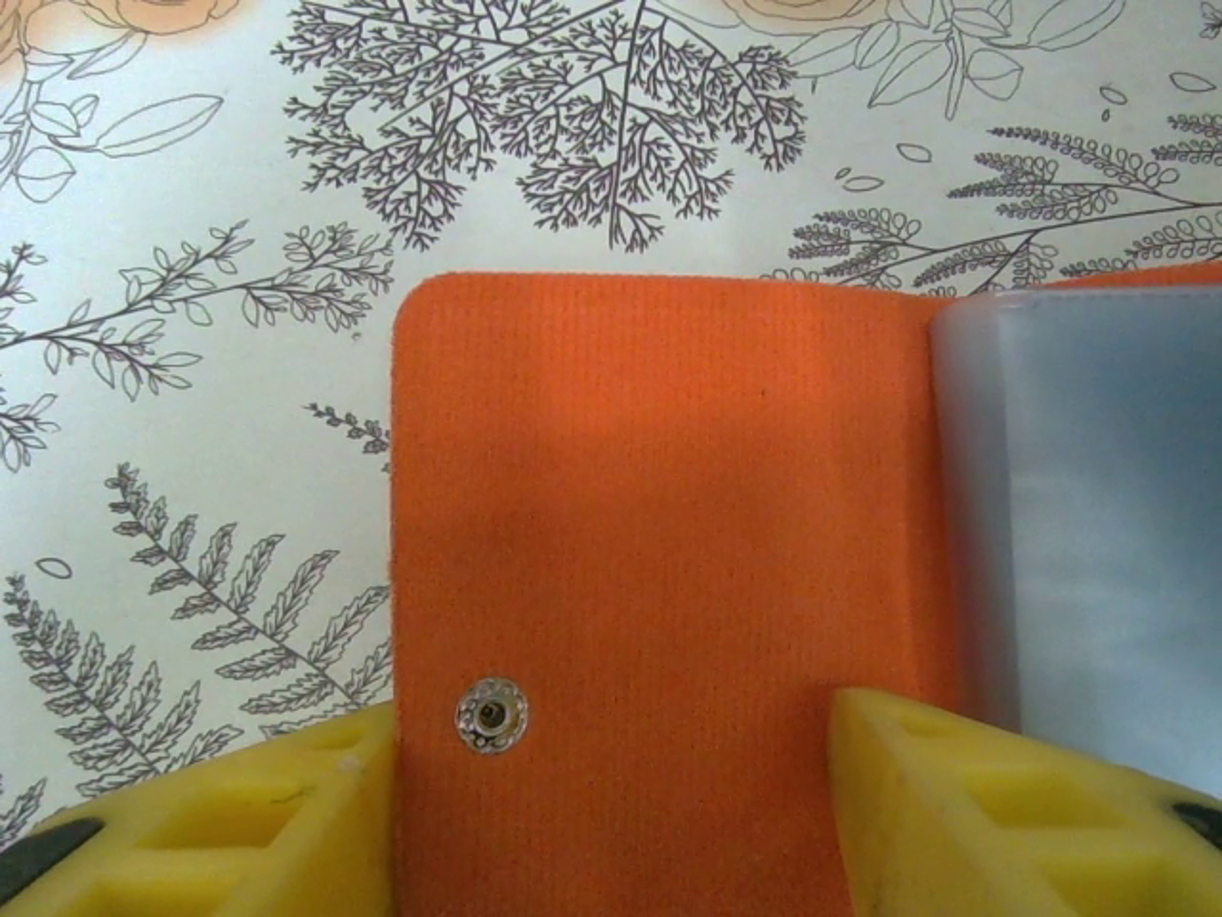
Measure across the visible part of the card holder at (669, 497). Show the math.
Actual size ≈ 6.8 cm
Opposite edges: (394, 596), (953, 596)
Size in the image = 953 - 394 = 559 px
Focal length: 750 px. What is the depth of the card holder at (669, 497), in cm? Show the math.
Depth = focal length * actual size / size in the image = 750 * 6.8 / 559 = 9.1 cm
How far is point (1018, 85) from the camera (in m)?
0.119
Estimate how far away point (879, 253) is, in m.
0.113
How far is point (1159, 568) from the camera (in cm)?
8.7
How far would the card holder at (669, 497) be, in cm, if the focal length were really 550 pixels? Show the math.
Depth = focal length * actual size / size in the image = 550 * 6.8 / 559 = 6.7 cm
